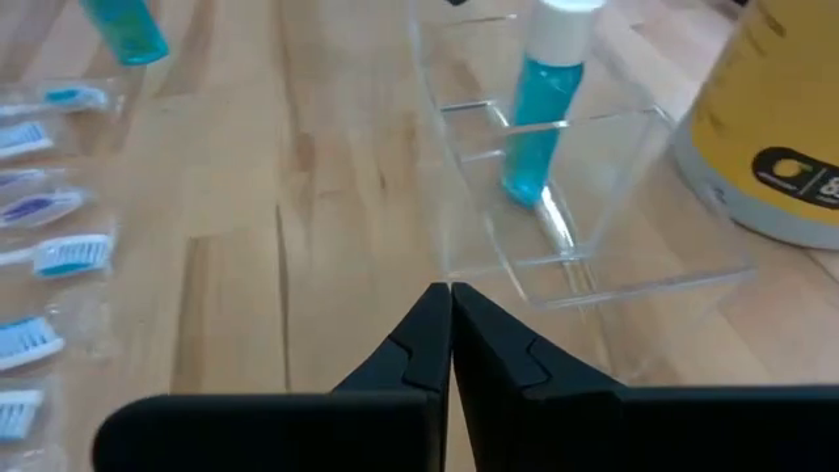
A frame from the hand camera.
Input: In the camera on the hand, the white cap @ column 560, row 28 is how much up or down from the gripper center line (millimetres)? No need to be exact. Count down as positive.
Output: -70
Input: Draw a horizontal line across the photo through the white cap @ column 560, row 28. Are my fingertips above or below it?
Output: below
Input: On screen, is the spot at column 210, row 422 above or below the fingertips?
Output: below
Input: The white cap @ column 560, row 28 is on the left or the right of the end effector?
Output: right
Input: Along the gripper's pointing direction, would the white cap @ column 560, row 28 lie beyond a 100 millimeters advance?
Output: nope
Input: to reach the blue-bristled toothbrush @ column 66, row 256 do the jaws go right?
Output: nope
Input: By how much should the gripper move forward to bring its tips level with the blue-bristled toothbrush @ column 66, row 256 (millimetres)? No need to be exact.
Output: 83
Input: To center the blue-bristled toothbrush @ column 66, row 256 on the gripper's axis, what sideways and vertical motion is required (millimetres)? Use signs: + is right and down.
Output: (-173, 23)
